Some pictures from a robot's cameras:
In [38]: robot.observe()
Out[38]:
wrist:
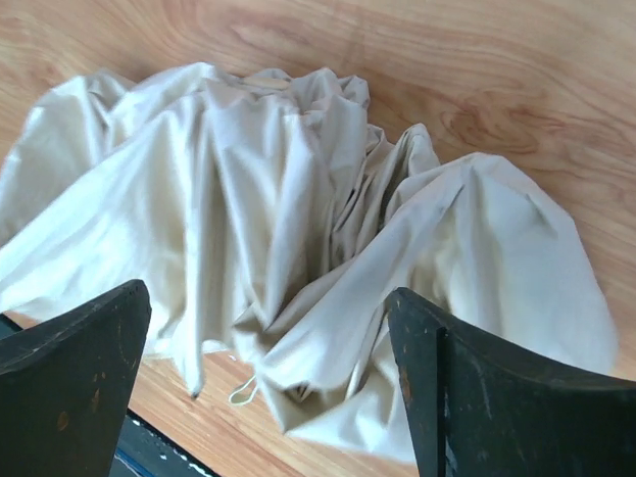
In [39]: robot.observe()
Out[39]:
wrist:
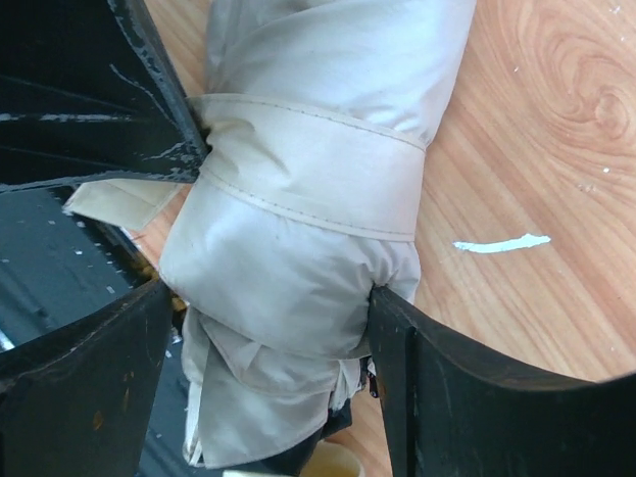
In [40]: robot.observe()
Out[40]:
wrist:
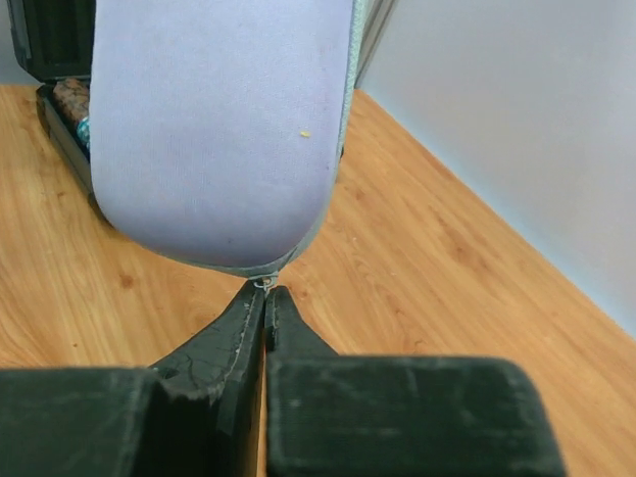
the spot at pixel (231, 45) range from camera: 0.101 m.
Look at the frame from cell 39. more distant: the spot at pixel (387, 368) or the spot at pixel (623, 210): The spot at pixel (623, 210).
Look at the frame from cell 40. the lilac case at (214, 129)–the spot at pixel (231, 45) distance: 0.020 m.
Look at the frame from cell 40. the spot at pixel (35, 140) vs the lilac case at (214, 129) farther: The spot at pixel (35, 140).
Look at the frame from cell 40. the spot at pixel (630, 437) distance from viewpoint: 0.491 m.
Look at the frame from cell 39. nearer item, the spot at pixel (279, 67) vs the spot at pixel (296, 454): The spot at pixel (279, 67).
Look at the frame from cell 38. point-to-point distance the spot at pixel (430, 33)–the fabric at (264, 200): 0.118 m.
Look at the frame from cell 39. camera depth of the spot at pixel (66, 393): 0.077 m.
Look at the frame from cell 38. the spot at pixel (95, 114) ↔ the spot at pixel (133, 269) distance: 0.108 m.
